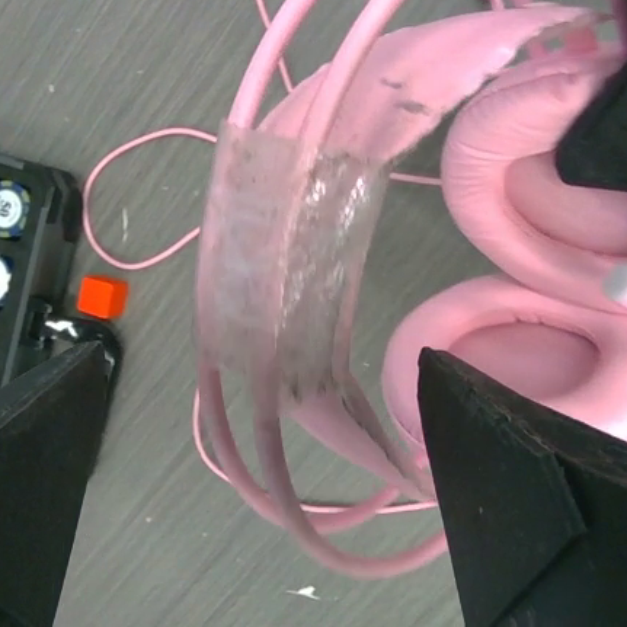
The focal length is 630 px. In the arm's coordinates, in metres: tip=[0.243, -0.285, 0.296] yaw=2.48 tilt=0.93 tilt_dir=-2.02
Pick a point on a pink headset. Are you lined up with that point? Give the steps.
Pink headset: at (534, 226)
Going straight down, the gripper lands at: (259, 356)
Error right in the picture ≈ 0.076 m
Error up in the picture ≈ 0.041 m
Picture right, in the arm's axes = (cos(yaw), sin(yaw)) = (cos(2.48), sin(2.48)) = (-0.789, 0.614)
Picture up, in the arm's axes = (-sin(yaw), cos(yaw)) = (-0.614, -0.789)
Move = error right × picture right + error up × picture up = 0.076 × (-0.789, 0.614) + 0.041 × (-0.614, -0.789) = (-0.085, 0.014) m
Goal = tip + move = (0.243, -0.285) + (-0.085, 0.014) = (0.158, -0.271) m
Distance to move = √((-0.085)² + 0.014²) = 0.086 m
Lined up (within 0.02 m)? 0.086 ≥ 0.02, so no
